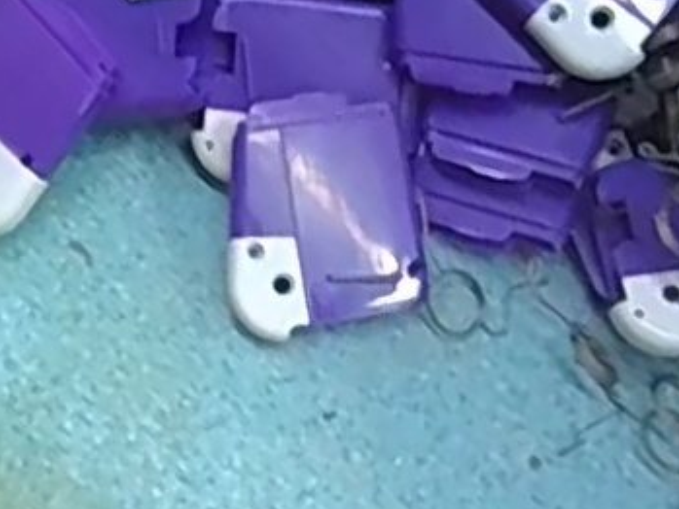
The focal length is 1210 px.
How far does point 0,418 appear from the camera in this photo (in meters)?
0.31

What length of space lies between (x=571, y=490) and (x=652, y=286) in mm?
57

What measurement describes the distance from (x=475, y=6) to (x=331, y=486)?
0.13 meters

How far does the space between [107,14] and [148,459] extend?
0.400ft

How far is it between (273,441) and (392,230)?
0.06m

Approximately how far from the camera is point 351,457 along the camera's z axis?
319 mm

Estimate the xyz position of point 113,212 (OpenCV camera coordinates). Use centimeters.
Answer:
(-6.3, -1.2, 33.5)

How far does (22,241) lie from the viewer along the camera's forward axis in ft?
1.07

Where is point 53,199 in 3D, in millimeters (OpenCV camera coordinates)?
(-79, -15, 332)

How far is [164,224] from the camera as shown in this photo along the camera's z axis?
33.6cm

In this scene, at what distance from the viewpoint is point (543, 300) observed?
1.112ft

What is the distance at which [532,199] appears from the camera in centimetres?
32.6

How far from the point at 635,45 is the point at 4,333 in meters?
0.18

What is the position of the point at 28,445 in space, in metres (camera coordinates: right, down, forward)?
(-0.080, 0.049, 0.309)

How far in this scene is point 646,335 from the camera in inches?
12.30

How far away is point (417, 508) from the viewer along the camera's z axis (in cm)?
31.6

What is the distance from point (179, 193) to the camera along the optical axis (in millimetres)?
340
